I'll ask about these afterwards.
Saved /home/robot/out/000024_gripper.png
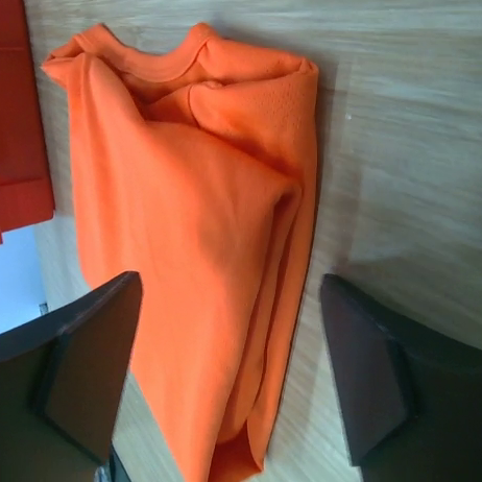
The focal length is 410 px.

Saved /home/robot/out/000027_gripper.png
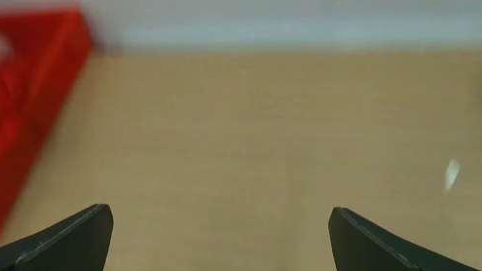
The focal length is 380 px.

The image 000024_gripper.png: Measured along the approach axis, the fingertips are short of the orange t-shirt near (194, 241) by 19 millimeters.
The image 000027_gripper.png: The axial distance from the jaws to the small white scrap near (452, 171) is 188 millimeters.
